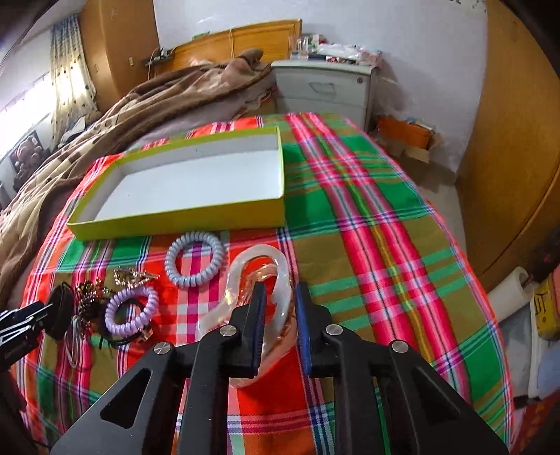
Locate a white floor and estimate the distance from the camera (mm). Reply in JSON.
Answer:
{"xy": [196, 182], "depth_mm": 241}

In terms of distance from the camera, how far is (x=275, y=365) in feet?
0.385

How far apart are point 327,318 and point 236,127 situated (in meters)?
0.351

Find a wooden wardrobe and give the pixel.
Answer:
[518, 140]

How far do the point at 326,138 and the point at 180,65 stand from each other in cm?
177.4

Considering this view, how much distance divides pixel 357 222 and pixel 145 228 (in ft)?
0.655

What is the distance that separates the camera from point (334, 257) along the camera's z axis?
0.166 meters

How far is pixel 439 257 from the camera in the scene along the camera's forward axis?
6.09 inches

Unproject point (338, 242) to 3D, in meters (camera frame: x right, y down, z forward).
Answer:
(0.050, 0.006, 0.174)

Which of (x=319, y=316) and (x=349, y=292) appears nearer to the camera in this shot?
(x=319, y=316)

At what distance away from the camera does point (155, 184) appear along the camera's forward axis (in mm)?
250

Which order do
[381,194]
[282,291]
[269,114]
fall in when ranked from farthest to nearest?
[269,114] > [381,194] > [282,291]

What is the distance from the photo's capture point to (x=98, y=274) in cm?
16.4

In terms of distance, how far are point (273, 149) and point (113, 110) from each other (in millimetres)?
1293

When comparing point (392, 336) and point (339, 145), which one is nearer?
point (392, 336)

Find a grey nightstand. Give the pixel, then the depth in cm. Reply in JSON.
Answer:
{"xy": [326, 88], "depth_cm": 68.0}

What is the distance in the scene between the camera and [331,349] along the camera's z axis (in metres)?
0.068

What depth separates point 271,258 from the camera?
5.85 inches

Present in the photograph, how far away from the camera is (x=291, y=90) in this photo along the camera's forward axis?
2.442 feet

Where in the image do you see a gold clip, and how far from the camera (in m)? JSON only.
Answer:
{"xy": [135, 277], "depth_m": 0.156}

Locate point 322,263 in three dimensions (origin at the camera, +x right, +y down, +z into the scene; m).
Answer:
(0.034, 0.022, 0.163)
